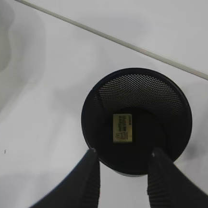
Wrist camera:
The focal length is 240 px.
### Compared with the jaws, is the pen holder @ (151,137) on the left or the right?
I'm going with right.

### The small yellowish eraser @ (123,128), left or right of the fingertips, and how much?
Probably 0.2 cm right.

